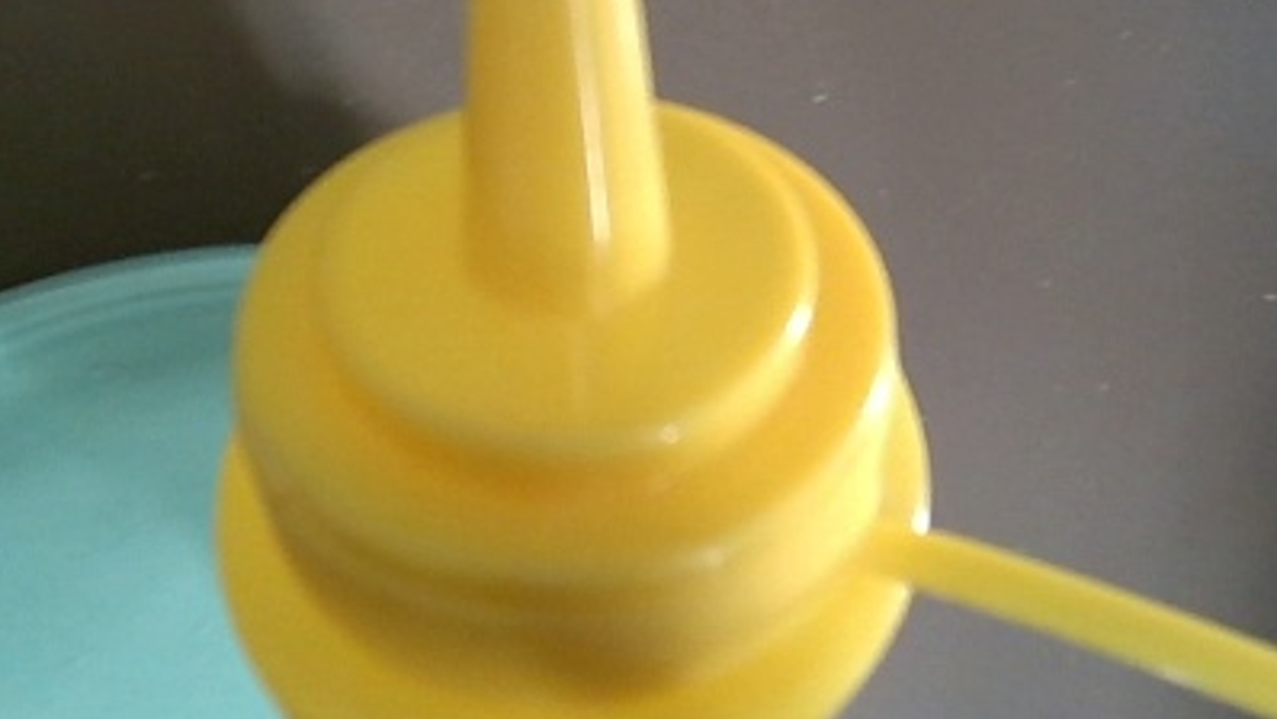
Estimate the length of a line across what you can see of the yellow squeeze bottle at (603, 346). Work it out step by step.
True size ≈ 9.0 cm
Edges: (222, 551), (847, 216)
Apparent size = sqrt((847 - 222)^2 + (551 - 216)^2) = 709 px
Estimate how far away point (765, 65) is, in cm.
23.6
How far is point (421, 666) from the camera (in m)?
0.129
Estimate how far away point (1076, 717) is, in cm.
46.6
